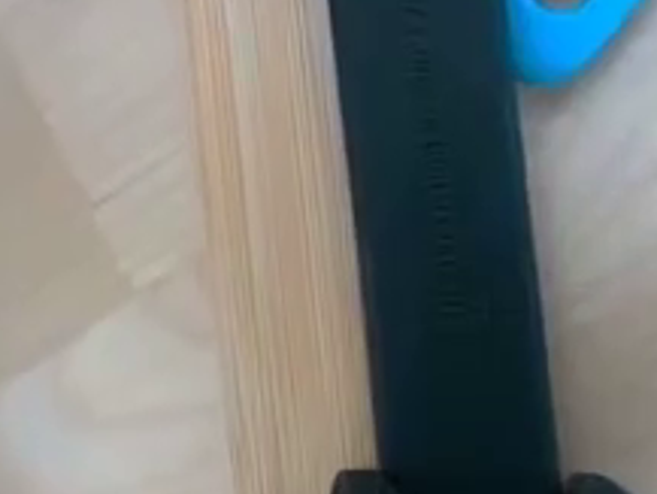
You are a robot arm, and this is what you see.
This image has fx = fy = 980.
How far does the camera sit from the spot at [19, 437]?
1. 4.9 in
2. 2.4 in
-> 1
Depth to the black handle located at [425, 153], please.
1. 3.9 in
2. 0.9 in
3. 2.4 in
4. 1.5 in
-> 1
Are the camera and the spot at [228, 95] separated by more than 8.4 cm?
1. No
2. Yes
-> 2
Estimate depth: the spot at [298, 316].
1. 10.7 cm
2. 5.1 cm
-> 1
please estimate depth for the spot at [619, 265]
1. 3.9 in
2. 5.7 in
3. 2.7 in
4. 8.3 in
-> 1
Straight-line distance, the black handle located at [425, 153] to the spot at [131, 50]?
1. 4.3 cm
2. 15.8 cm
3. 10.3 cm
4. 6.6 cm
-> 1
